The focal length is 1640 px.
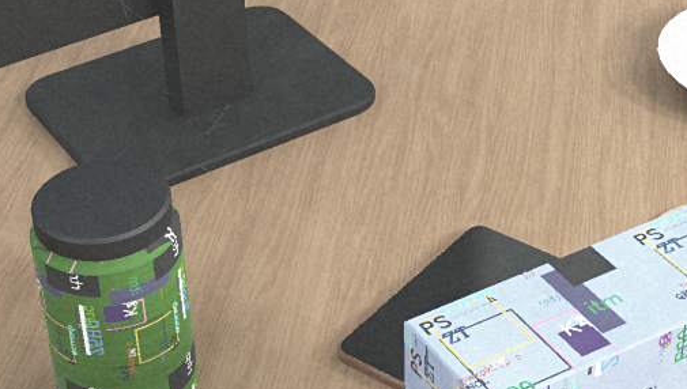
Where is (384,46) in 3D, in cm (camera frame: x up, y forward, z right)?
(11.3, 125.3, 3.1)

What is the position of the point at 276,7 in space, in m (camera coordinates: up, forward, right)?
(0.149, 1.307, -0.053)

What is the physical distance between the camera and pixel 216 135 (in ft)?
3.762

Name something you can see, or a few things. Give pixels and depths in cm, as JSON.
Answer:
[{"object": "jar", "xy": [114, 295], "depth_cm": 86.1}]

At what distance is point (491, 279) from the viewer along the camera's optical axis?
3.323 ft

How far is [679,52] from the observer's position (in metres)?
1.203

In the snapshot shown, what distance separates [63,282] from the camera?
86.0 cm

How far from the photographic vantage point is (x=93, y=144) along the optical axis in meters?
1.142

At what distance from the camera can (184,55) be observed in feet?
3.720

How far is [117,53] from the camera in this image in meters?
1.239

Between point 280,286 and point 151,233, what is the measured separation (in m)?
0.185

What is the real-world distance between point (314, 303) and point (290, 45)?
29.1 cm

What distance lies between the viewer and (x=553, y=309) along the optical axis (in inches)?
22.34
